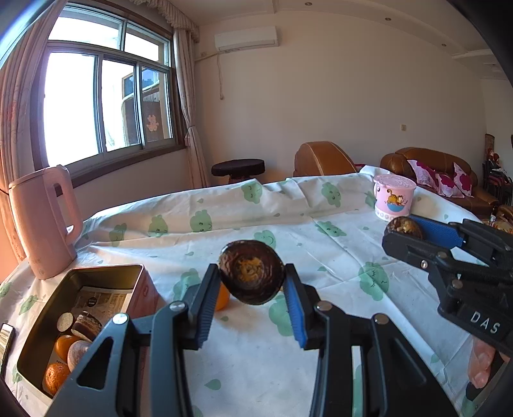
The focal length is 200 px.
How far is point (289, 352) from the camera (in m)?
0.147
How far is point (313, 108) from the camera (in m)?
2.060
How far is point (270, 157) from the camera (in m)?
2.407
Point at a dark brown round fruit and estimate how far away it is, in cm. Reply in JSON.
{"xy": [250, 282], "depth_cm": 10.4}
